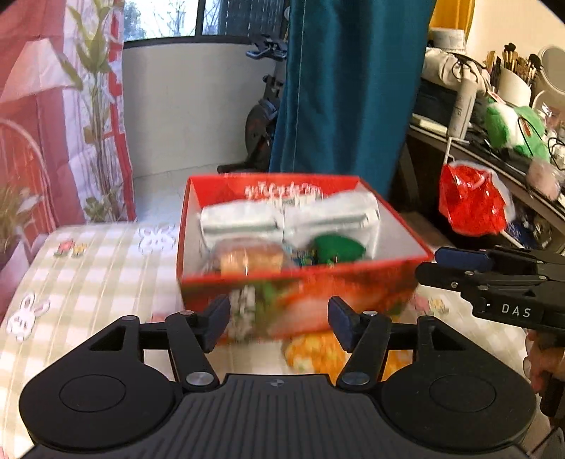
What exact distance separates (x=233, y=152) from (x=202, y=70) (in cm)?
72.8

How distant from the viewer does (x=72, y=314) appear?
294 mm

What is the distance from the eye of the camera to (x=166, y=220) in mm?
1421

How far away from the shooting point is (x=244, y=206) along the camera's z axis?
15.20 inches

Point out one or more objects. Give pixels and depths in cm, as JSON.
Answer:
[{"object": "red box", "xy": [303, 279], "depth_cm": 25.6}, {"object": "wrapped bun-like packet", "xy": [251, 259], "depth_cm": 30.0}, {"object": "checked tablecloth", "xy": [88, 275], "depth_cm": 35.9}]

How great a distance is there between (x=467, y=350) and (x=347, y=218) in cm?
32.8

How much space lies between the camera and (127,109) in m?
1.485

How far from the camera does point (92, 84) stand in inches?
20.31

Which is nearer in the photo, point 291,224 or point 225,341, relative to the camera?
point 225,341

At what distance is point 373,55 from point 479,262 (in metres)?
0.398

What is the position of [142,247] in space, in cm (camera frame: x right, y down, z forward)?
(-24.6, 1.7, 43.6)

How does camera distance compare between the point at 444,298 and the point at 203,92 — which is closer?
the point at 444,298

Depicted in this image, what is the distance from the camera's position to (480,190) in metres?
0.378

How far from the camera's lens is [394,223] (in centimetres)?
37.0

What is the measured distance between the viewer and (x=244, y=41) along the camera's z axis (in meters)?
1.590

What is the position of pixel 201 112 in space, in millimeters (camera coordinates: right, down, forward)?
(-566, -936, 1755)

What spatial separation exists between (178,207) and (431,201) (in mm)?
1363

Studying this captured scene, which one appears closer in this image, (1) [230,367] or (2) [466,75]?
(1) [230,367]
